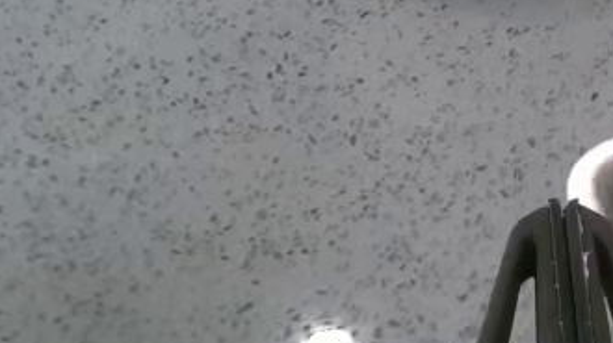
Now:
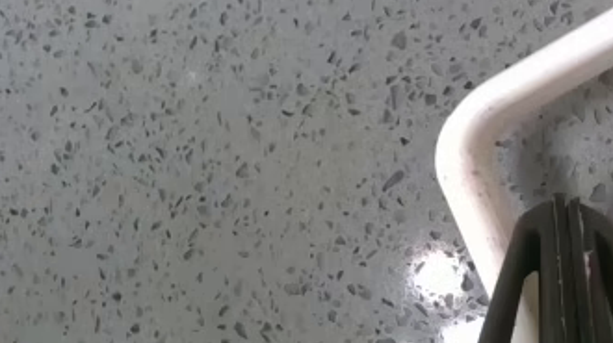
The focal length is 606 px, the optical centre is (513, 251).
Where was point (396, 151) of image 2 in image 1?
[250, 286]
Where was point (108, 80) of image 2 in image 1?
[38, 208]
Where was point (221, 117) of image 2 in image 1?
[125, 247]
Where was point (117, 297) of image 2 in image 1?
out of view
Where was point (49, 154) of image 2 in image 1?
out of view
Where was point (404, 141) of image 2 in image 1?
[256, 280]
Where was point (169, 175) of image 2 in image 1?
[75, 284]
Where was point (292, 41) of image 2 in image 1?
[187, 202]
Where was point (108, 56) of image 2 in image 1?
[42, 191]
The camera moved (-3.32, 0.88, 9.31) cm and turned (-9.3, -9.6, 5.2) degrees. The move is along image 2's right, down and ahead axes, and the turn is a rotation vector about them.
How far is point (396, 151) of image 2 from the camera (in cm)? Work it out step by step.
Same point in image 1: (250, 286)
Lens distortion: small
With the camera's turn undone = (250, 286) rotated by (9.3, 9.6, -5.2) degrees = (363, 206)
Shift in y = 206 - 151 = 55 px
Pixels from centre = 206 - 251 = -45 px
Depth = (focal length * move down - pixels from centre * move ahead) / shift = (606 * 0.88 - (-45) * 9.31) / 55 = (533.28 - (-418.95)) / 55 = 952.23 / 55 = 17.3 cm
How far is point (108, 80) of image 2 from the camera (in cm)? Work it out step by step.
Same point in image 1: (38, 208)
Lens distortion: too large to triangulate
Estimated depth ≈ 19.5 cm
